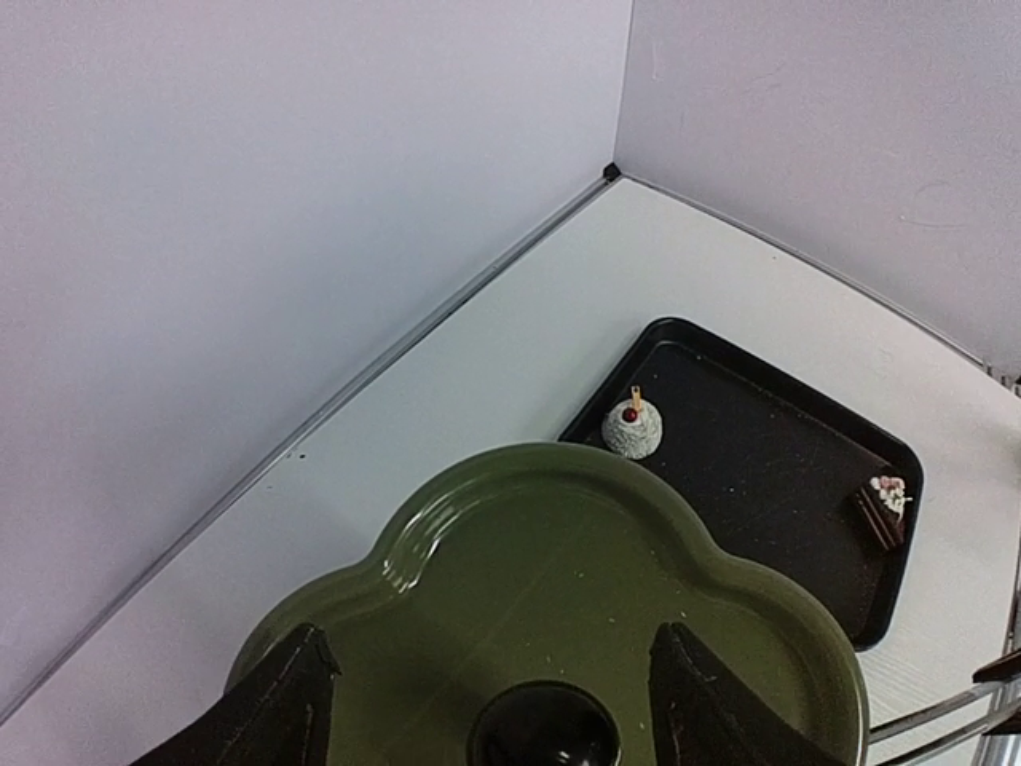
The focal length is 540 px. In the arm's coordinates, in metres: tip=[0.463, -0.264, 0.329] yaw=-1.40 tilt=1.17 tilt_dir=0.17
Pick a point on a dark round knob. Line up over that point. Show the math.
Dark round knob: pixel (540, 722)
Spot straight below the gripper: (495, 700)
Offset right in the image ≈ 0.008 m
Offset up in the image ≈ -0.015 m
Image right, in the arm's axes = (cos(yaw), sin(yaw)) = (cos(-1.40), sin(-1.40)) = (0.170, -0.985)
Image up, in the arm's axes = (-sin(yaw), cos(yaw)) = (0.985, 0.170)
Move = offset right · image right + offset up · image up = 0.008 · (0.170, -0.985) + (-0.015) · (0.985, 0.170) = (-0.013, -0.010) m
Target = tip + move = (0.463, -0.264) + (-0.013, -0.010) = (0.450, -0.274) m
Length of the move = √((-0.013)² + (-0.010)²) = 0.016 m
Lined up to begin with (within 0.02 m)? 0.016 < 0.02, so yes
